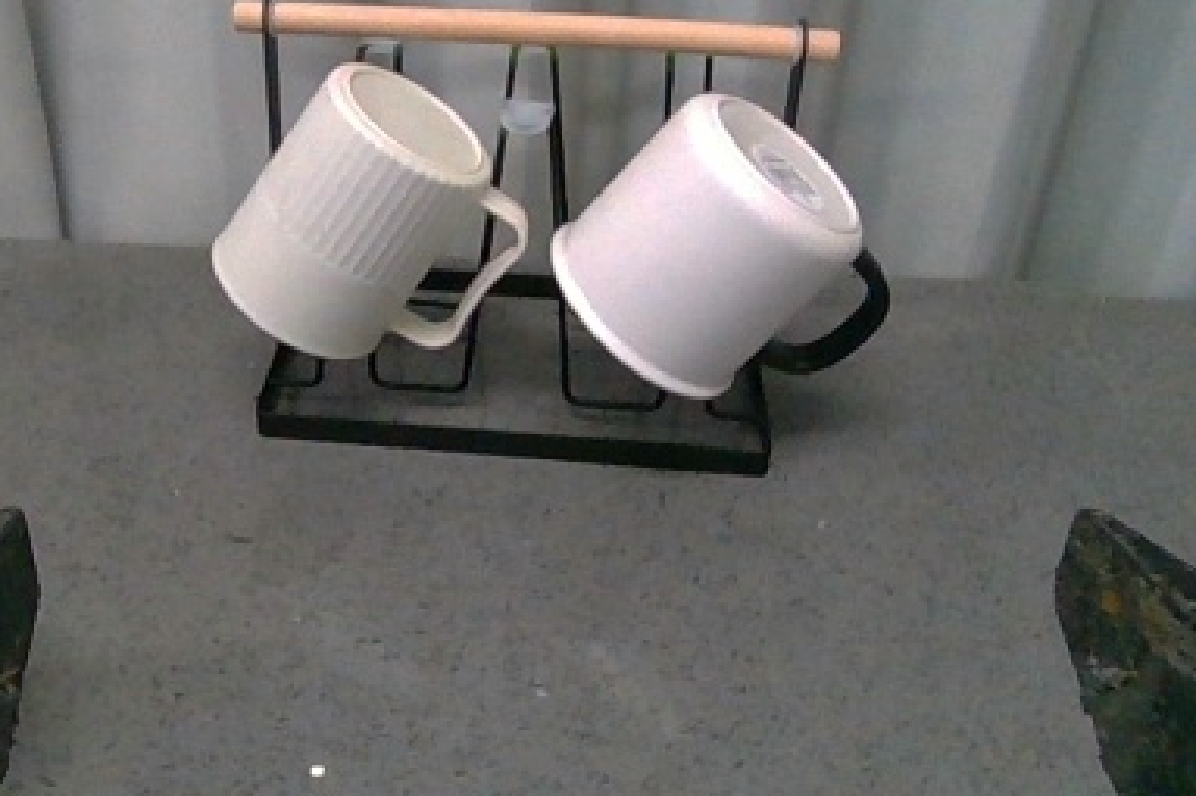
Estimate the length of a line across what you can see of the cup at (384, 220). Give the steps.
Real size ~ 11.4 cm
Edge pixels: (296, 346), (458, 116)
Size in the image = sqrt((458 - 296)**2 + (346 - 116)**2) = 281 px
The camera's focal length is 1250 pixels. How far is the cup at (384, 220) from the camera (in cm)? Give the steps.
Depth = focal length * real size / size in the image = 1250 * 11.4 / 281 = 50.7 cm
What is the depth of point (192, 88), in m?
0.654
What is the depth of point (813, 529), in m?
0.504
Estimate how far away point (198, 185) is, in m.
0.686
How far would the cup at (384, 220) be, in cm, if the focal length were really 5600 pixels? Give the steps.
Depth = focal length * real size / size in the image = 5600 * 11.4 / 281 = 227.2 cm
